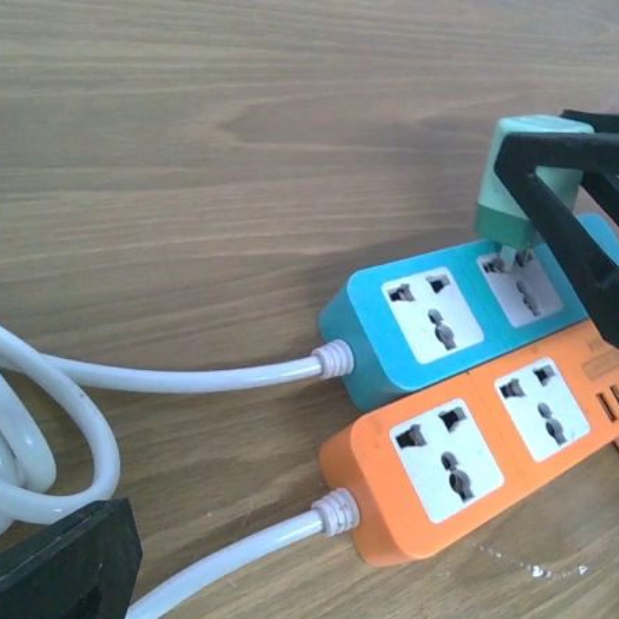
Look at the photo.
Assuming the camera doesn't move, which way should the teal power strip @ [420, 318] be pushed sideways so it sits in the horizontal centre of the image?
Left.

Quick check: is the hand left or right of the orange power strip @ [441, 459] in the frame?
Left.

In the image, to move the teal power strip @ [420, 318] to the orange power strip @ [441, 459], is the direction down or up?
Down.

